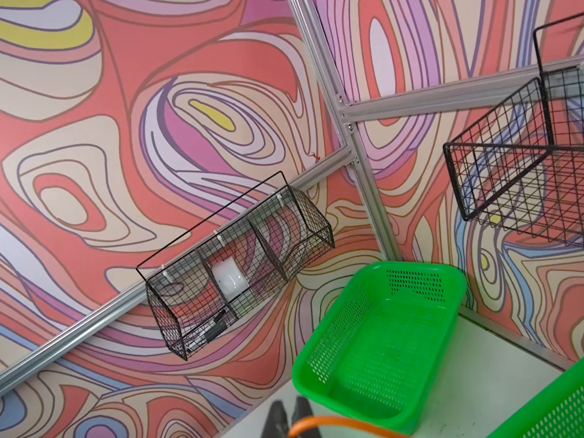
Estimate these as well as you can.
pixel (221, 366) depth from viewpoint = 772 mm
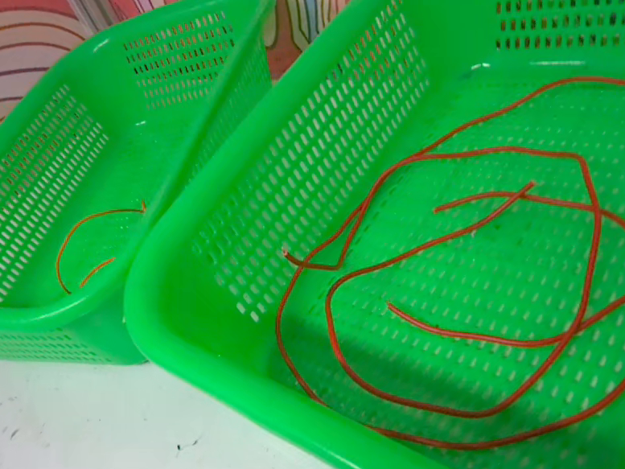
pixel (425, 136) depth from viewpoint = 442 mm
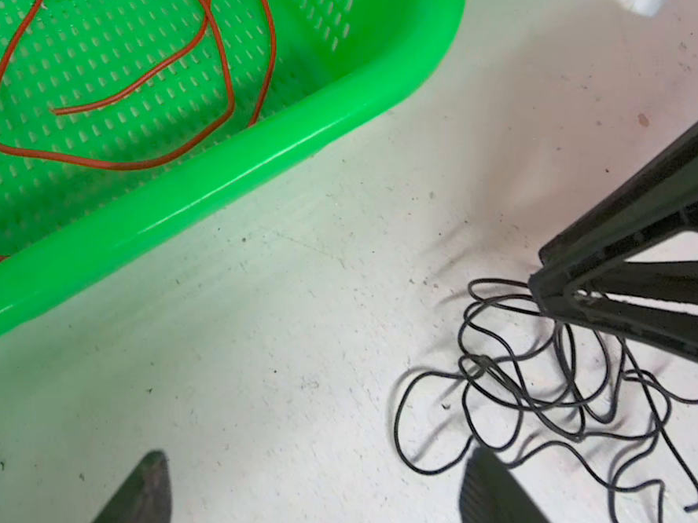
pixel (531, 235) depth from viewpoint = 264 mm
